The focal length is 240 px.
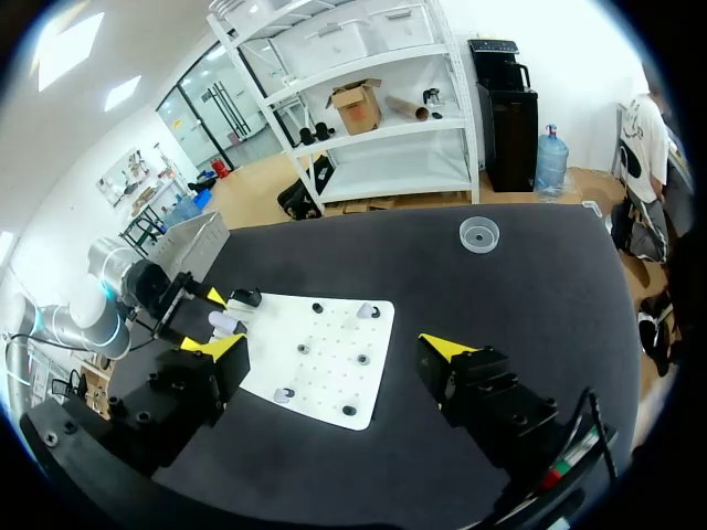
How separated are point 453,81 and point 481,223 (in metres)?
1.39

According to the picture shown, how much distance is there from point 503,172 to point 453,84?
68.3 centimetres

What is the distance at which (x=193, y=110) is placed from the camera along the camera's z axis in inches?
113.16

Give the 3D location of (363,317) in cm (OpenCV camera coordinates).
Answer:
(3.0, 7.5, 28.4)

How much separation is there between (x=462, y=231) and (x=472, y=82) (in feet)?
4.99

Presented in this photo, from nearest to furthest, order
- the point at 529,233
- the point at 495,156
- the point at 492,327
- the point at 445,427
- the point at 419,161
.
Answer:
the point at 445,427
the point at 492,327
the point at 529,233
the point at 495,156
the point at 419,161

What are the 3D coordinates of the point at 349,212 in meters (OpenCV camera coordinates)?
(0.070, -0.320, 1.642)

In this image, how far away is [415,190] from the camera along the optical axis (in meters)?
1.39

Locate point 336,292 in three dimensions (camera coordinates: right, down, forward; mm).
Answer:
(-5, 49, 334)

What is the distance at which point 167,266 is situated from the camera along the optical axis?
64.7 cm

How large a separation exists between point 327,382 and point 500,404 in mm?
225

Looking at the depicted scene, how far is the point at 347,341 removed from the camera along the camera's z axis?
0.886ft

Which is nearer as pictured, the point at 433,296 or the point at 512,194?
the point at 433,296

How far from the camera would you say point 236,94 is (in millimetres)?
2703

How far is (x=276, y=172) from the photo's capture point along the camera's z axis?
9.379ft

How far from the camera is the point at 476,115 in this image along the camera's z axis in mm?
1223

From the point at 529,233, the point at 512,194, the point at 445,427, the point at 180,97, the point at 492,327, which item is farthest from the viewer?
the point at 180,97

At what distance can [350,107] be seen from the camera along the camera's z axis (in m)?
1.05

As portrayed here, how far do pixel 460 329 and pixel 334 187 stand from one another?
1.65m

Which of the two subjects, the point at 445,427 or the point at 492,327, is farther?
the point at 492,327

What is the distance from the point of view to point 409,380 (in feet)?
0.71

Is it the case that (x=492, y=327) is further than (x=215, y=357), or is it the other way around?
(x=492, y=327)

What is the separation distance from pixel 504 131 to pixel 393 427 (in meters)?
1.48
